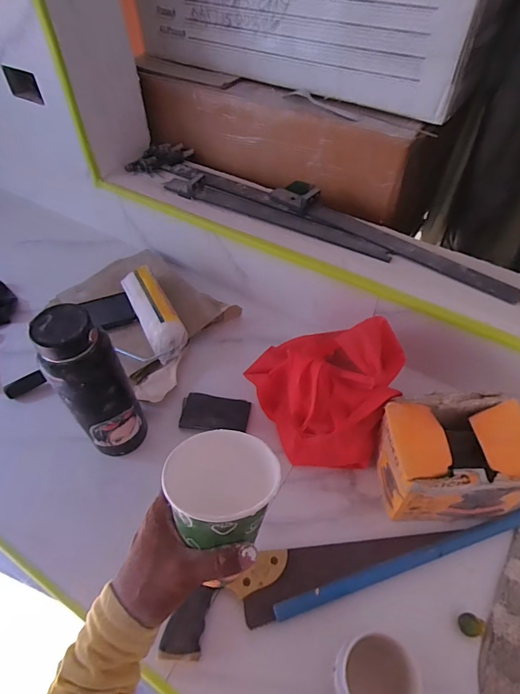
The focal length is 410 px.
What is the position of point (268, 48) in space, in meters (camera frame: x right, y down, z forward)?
(0.018, -0.608, 0.841)

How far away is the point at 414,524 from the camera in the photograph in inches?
23.87

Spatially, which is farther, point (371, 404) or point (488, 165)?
point (488, 165)

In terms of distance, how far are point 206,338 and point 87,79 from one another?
0.604m

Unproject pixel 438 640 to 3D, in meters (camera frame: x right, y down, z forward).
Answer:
(0.227, 0.372, 0.524)

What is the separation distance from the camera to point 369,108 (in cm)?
79.7

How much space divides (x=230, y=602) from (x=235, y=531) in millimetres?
291

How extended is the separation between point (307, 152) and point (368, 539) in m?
0.736

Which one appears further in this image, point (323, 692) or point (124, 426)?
point (124, 426)

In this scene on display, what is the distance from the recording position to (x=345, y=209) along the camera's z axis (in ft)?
2.965

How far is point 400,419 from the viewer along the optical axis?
0.564 metres

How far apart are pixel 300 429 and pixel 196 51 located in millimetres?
903

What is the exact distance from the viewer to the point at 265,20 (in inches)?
32.05

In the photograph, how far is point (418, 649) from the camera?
1.701 feet

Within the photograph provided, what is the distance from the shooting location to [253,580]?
550 millimetres

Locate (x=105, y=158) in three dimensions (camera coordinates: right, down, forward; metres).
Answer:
(-0.362, -0.441, 0.964)

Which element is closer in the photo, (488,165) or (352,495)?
(352,495)

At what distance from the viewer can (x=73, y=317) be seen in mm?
523

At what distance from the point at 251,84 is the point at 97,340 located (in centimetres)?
71.7

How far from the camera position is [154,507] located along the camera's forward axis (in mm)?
360

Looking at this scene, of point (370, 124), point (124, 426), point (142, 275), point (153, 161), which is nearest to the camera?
point (124, 426)

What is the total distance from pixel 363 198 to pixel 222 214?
0.297m

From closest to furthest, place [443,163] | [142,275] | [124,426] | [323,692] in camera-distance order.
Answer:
[323,692], [124,426], [142,275], [443,163]
